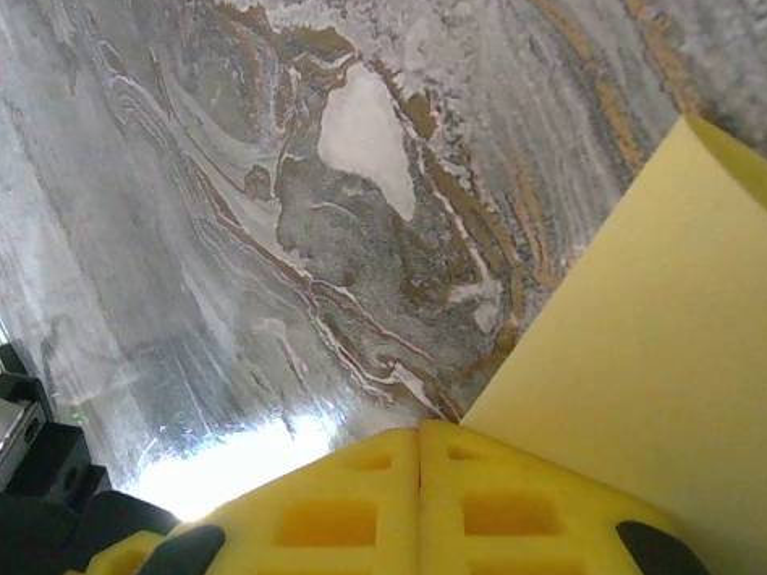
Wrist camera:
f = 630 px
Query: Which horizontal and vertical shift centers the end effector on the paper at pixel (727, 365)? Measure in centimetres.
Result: right: 2.7 cm / up: 3.6 cm
